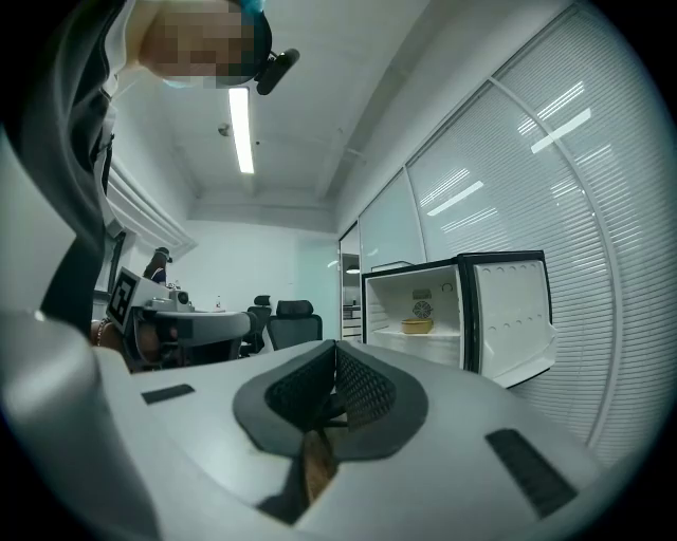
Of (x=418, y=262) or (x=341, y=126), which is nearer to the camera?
(x=418, y=262)

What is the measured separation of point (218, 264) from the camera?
95.99 inches

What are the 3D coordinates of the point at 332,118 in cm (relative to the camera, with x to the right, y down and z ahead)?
(-7.5, -213.0, 182.7)

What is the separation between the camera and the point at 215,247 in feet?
8.163

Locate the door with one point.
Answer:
[513,318]

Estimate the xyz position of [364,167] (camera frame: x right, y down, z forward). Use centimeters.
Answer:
(41.4, -153.6, 224.8)

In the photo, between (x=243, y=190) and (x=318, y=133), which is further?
(x=243, y=190)

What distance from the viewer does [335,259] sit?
3.150m

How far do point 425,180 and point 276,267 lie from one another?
8.394 feet

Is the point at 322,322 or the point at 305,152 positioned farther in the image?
the point at 305,152

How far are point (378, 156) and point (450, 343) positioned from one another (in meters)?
2.241

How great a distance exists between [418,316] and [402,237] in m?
0.946

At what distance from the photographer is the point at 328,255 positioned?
123.03 inches

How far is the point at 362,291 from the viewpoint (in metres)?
0.711

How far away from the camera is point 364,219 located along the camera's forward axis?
2.213m

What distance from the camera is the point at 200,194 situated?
8.567 ft

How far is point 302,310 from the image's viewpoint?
145.0 centimetres

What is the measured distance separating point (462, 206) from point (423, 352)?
936 millimetres

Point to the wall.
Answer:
(549,211)
